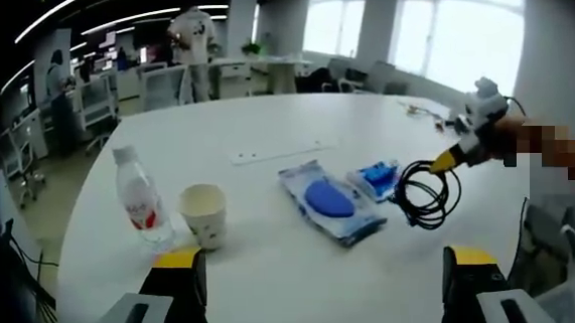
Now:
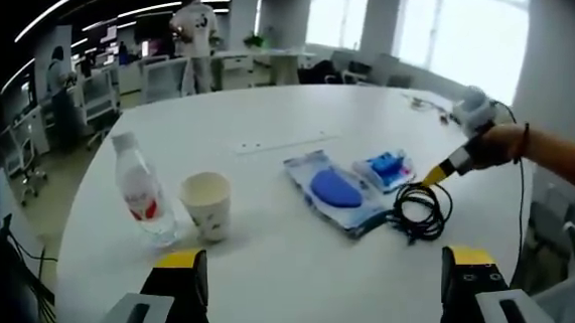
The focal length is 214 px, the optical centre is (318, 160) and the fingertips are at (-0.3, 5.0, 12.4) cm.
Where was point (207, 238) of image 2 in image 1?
[205, 247]
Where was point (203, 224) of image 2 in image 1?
[201, 234]
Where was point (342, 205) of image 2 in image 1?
[335, 215]
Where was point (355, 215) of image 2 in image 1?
[348, 225]
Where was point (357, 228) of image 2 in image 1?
[349, 237]
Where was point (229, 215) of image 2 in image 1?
[225, 225]
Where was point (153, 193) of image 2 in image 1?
[152, 204]
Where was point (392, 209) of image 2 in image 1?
[384, 218]
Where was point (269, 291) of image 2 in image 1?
[265, 297]
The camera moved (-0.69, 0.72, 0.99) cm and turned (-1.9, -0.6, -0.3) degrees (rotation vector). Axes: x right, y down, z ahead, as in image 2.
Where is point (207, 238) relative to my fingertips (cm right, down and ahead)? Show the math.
Match in image 1: (205, 247)
Lens distortion: too large to triangulate
Depth by eye: about 25.6 cm
Right of the camera: about -15.5 cm
Down from the camera: about 11.0 cm
From the fingertips = (right, down, depth) - fingertips = (-15.5, 11.0, 25.6) - (-0.3, 5.0, 12.4) = (-15.2, 6.0, 13.2) cm
Would closing now pinch that exact spot? no
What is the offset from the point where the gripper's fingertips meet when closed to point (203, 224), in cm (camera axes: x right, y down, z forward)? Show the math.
Match in image 1: (201, 234)
Lens distortion: too large to triangulate
Depth by eye: about 23.6 cm
Right of the camera: about -14.6 cm
Down from the camera: about 8.2 cm
From the fingertips = (right, down, depth) - fingertips = (-14.6, 8.2, 23.6) - (-0.3, 5.0, 12.4) = (-14.3, 3.2, 11.2) cm
Would closing now pinch that exact spot? no
